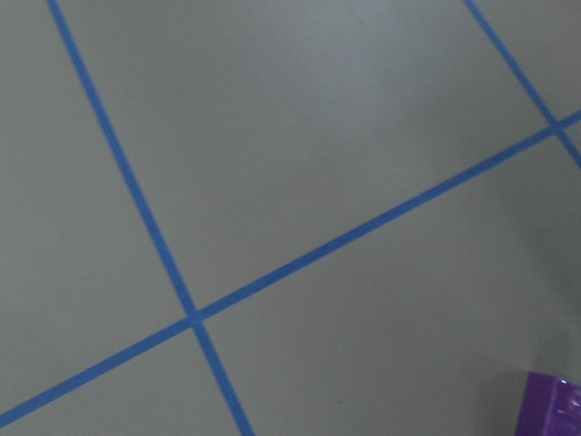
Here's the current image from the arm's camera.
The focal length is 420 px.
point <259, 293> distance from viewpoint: 37 cm.
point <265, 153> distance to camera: 40 cm.
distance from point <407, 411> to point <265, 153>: 26 cm.
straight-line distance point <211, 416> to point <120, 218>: 19 cm.
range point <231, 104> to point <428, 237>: 23 cm.
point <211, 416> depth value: 35 cm.
